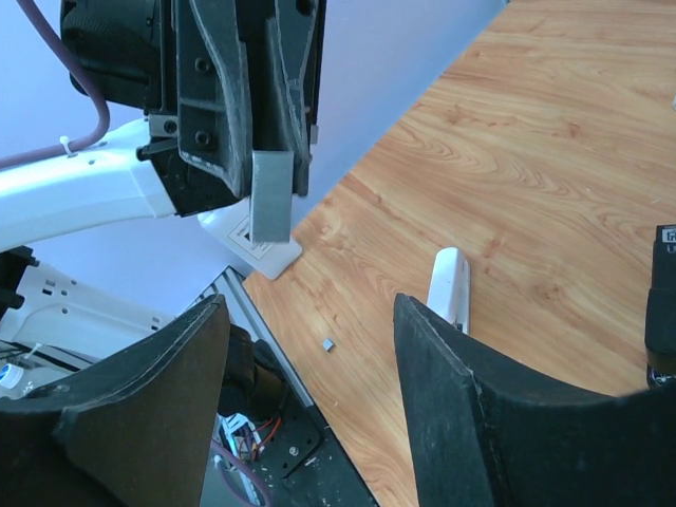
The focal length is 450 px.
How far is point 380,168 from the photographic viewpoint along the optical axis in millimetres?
741

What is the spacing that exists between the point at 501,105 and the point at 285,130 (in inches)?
23.88

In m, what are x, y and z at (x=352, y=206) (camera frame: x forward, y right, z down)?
(0.732, 0.022, -0.076)

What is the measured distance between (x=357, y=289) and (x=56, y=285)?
367 mm

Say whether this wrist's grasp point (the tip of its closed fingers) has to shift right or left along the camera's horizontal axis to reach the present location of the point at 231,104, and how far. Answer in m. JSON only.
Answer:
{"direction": "left", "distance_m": 0.019}

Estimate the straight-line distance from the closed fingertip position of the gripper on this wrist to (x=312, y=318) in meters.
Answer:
0.50

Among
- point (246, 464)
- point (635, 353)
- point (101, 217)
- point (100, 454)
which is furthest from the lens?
point (246, 464)

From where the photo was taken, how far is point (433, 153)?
691mm

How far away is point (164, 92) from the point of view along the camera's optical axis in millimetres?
211

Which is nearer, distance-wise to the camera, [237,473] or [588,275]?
[588,275]

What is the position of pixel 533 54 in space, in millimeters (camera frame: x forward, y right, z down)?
(685, 290, -296)

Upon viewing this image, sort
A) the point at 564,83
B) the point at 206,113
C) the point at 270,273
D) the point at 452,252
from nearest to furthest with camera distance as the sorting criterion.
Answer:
the point at 206,113 < the point at 452,252 < the point at 564,83 < the point at 270,273

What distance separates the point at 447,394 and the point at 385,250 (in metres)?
0.55

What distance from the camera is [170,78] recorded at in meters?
0.21

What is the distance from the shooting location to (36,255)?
25.91 inches

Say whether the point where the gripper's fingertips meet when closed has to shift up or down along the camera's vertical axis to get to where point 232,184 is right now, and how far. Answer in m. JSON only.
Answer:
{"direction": "up", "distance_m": 0.039}

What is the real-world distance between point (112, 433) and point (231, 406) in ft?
1.58

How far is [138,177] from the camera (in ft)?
0.98

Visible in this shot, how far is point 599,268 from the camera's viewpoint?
46.3cm

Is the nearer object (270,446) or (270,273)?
(270,446)

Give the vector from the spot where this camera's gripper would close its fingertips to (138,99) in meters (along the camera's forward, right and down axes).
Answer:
(0.123, -0.108, -0.113)

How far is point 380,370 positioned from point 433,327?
445 mm

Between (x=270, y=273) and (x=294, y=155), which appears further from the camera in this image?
(x=270, y=273)

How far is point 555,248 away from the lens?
0.50 m

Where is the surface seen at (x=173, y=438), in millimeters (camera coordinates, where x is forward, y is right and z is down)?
(89, -33, 37)

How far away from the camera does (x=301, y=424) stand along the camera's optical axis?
54.7 cm

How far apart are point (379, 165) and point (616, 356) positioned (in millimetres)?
447
